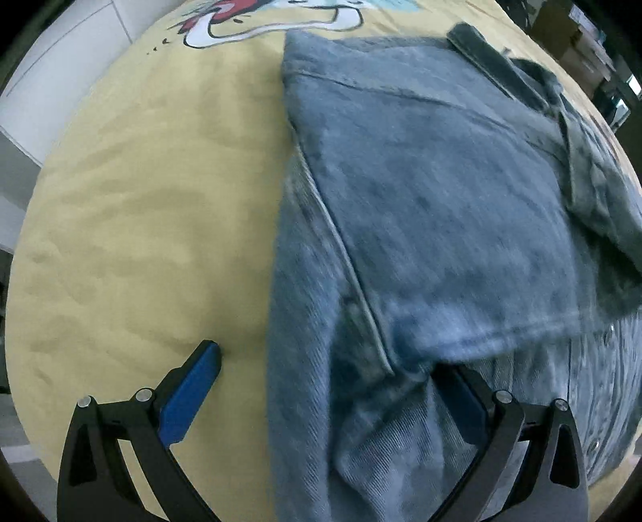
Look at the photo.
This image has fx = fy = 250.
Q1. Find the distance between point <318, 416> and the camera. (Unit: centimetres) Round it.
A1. Approximately 8 cm.

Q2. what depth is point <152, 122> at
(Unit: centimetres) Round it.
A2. Approximately 14 cm.

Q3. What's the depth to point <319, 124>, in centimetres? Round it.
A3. Approximately 10 cm.

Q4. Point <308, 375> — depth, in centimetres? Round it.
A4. Approximately 8 cm.

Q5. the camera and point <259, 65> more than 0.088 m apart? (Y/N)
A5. Y.

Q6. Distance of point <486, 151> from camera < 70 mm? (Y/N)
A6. N.

